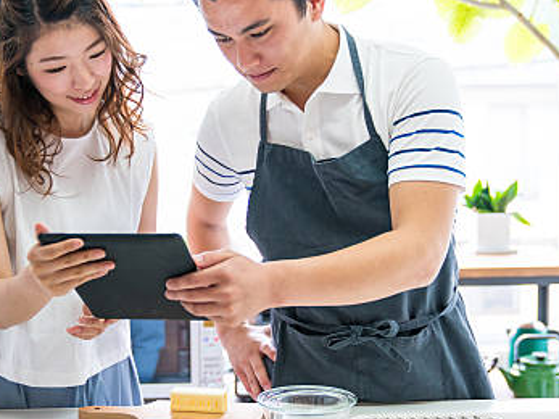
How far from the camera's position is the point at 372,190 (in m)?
1.39

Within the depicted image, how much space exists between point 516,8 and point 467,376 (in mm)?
1739

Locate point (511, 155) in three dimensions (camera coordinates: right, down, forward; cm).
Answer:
(97, -23, 374)

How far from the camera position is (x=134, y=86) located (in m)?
1.55

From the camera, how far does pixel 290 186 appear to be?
1433 millimetres

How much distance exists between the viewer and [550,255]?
305 centimetres

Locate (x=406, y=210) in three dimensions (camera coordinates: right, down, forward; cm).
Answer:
(18, 0, 126)

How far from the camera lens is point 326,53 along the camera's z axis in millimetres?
1430

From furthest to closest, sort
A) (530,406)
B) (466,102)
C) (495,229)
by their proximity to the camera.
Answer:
(466,102) > (495,229) > (530,406)

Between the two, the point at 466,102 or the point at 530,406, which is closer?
the point at 530,406

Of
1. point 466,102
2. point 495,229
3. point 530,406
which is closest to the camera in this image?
point 530,406

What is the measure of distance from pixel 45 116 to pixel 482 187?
2.00m

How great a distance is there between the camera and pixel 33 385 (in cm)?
141

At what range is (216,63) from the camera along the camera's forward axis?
3.56 metres

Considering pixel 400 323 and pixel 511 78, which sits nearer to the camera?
pixel 400 323

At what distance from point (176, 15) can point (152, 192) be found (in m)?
2.12

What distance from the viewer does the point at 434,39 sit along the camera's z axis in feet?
11.7

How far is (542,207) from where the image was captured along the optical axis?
12.5ft

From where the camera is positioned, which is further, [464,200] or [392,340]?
[464,200]

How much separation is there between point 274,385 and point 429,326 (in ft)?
0.90

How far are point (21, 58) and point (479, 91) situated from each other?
8.49 feet

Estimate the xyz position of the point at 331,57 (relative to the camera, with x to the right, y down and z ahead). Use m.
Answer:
(0.08, -0.25, 1.43)

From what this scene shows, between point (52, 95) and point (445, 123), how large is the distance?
0.64 m
